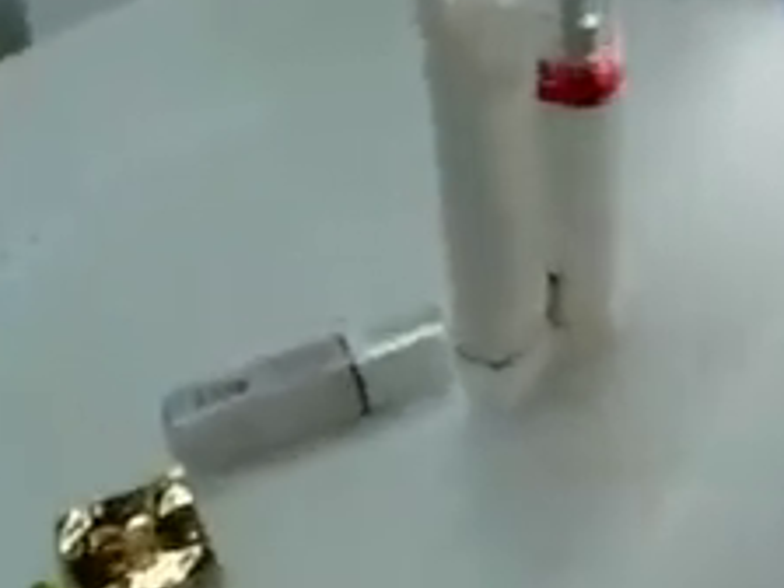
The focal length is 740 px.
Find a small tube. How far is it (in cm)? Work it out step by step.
Position in the image: (302, 393)
Opposite edges: (295, 349), (324, 439)
Span in the image = sqrt((324 - 295)**2 + (439 - 349)**2) = 95 px
True span ~ 3.9 cm
Distance = focal length * true span / span in the image = 740 * 3.9 / 95 = 30.4 cm
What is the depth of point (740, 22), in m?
0.676
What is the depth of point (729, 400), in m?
0.306
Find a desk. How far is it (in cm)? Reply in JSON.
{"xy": [768, 502], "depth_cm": 26.6}
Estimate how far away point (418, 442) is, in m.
0.298
